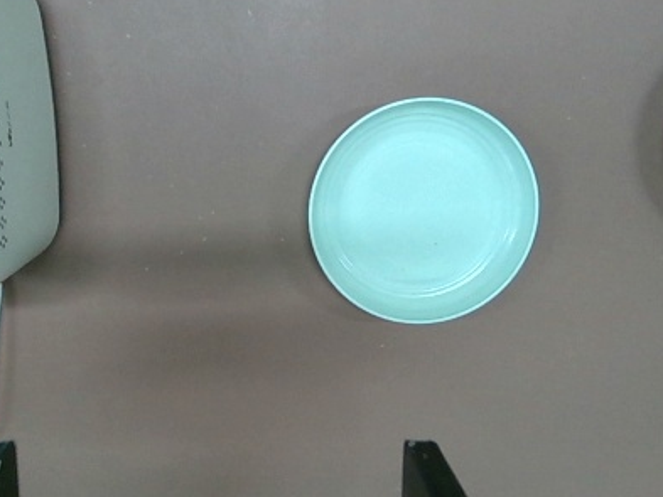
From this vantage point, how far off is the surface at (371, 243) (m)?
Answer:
0.593 m.
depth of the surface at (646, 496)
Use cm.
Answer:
68.6 cm.
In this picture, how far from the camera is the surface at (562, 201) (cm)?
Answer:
60.9 cm.
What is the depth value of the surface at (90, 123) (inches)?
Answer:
21.5 in.
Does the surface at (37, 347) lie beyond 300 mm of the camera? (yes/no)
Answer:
Yes.
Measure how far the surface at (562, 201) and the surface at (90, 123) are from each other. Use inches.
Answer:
16.7 in.
